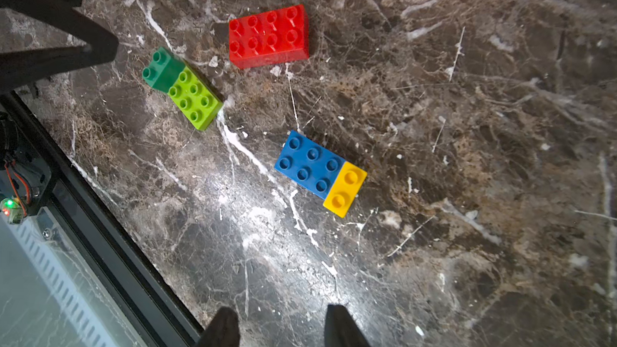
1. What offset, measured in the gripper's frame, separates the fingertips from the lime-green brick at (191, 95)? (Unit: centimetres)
8.4 to the left, 4.1 up, 17.5 forward
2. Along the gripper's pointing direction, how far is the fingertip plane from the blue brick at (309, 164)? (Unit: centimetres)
11.4
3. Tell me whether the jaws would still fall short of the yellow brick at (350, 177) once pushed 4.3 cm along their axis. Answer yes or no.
Yes.
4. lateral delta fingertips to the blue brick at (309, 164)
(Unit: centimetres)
2.0 to the right
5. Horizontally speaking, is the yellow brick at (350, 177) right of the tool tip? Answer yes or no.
Yes.
